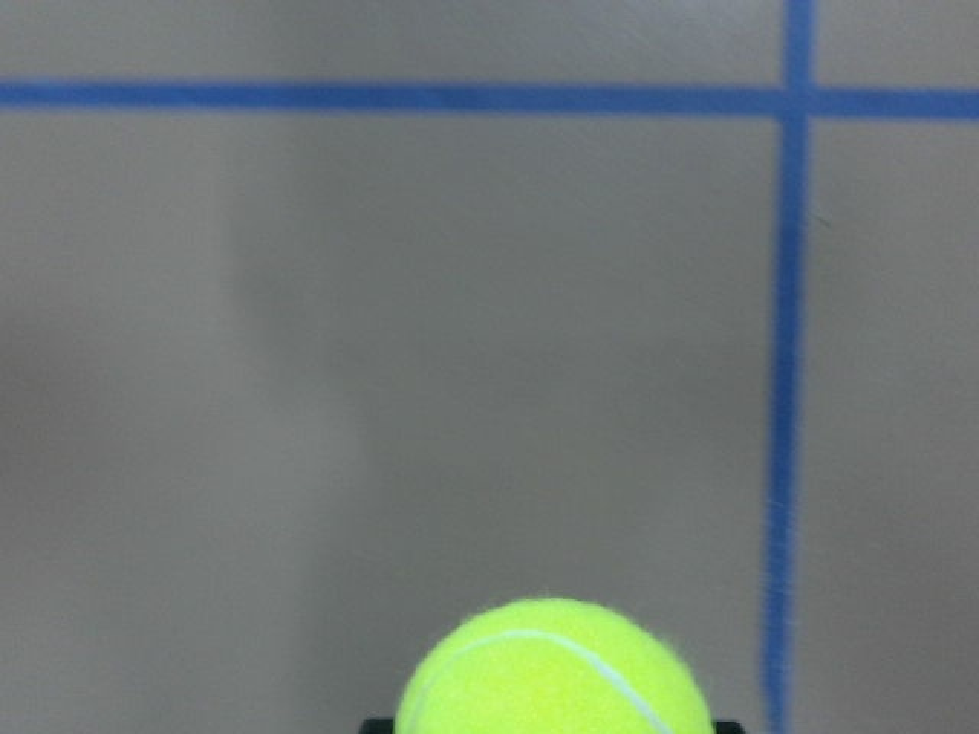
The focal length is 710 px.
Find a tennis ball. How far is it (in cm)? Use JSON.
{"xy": [536, 665], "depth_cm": 13.6}
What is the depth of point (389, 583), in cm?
27.8
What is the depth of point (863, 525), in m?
0.259
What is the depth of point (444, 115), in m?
0.262
